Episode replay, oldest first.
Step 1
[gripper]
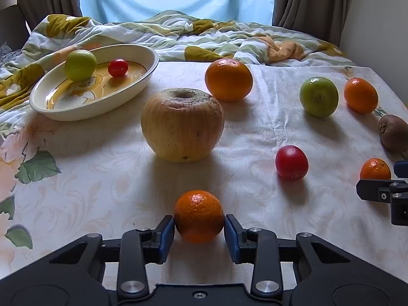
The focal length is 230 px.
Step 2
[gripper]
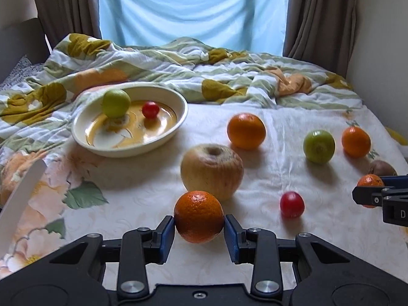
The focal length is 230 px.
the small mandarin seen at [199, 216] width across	3.1 centimeters
